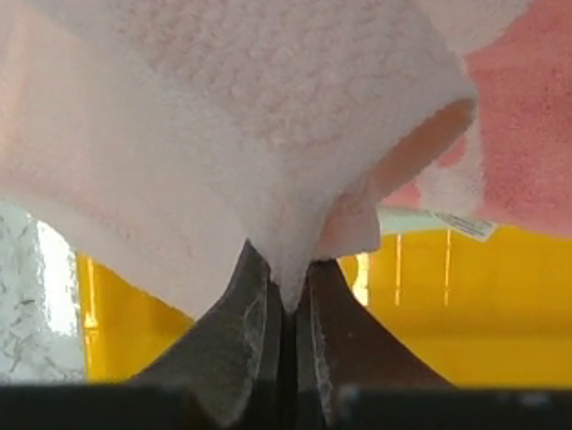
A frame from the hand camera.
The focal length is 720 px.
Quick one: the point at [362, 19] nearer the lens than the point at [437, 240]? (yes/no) yes
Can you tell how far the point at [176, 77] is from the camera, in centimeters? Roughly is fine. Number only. 16
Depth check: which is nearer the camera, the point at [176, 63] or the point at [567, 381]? point at [176, 63]
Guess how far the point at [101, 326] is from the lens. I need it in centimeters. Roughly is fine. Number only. 35
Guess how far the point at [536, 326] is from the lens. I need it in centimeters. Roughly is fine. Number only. 41
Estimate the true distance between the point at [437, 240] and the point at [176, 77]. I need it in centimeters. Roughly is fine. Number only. 26
